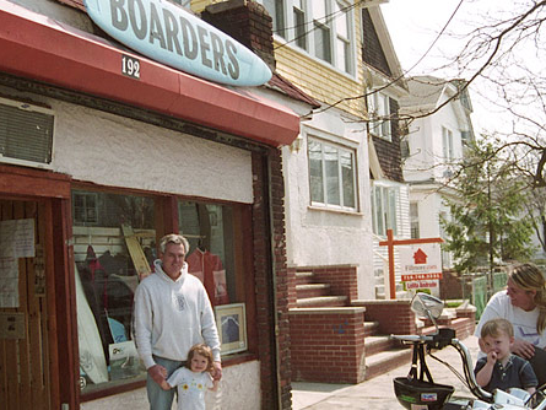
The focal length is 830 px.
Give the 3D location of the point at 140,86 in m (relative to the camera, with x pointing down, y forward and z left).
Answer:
(-0.92, 6.39, 1.03)

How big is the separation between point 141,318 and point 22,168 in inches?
53.5

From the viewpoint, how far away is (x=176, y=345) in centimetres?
604

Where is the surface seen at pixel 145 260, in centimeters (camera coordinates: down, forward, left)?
(51, 749, 116)

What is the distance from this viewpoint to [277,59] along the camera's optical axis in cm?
1399

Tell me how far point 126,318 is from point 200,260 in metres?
1.11

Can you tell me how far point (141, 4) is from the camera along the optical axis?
266 inches

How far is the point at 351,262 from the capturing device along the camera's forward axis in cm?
1610

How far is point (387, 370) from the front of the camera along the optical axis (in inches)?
492

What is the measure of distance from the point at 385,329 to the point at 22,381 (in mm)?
8565

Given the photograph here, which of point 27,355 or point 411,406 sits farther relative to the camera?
point 27,355

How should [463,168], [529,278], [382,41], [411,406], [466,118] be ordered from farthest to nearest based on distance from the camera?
[466,118] > [382,41] > [463,168] > [529,278] > [411,406]

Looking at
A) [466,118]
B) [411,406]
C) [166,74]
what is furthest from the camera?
[466,118]

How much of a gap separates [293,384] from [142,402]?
4788 millimetres

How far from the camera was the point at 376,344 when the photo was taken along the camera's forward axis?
12969 millimetres

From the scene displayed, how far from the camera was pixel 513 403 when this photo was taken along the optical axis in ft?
14.6

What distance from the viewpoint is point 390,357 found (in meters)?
12.6

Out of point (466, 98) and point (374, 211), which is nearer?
point (374, 211)

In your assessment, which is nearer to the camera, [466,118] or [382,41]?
[382,41]

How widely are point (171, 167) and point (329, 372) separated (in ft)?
16.7

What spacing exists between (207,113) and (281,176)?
1.94 metres

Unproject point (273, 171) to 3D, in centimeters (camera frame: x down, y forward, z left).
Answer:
(-36, 888, 0)

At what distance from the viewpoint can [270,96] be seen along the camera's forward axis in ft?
29.6
